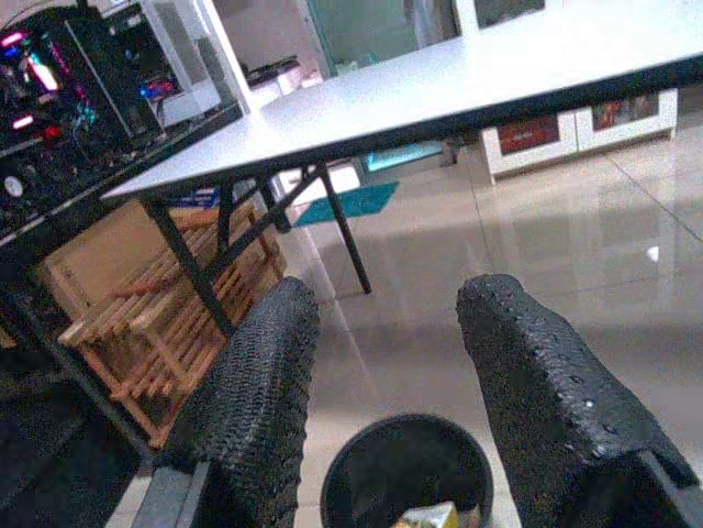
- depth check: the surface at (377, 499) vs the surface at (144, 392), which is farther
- the surface at (144, 392)
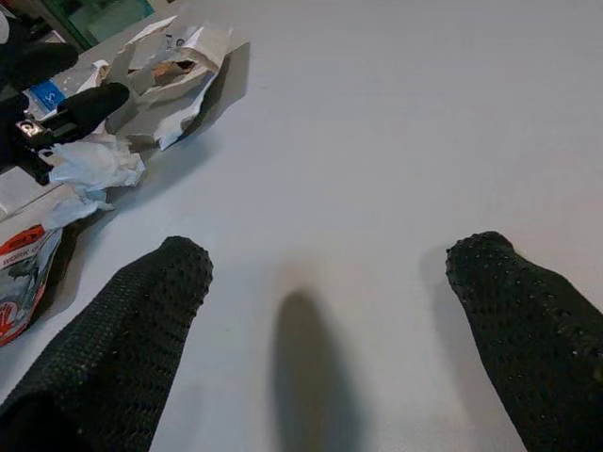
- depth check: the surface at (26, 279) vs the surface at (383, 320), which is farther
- the surface at (26, 279)
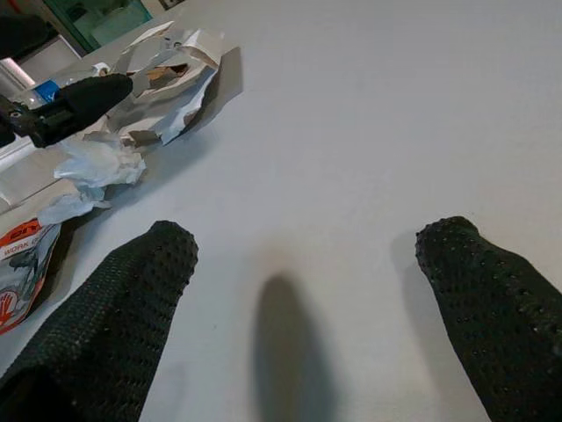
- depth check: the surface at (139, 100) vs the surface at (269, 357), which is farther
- the surface at (139, 100)
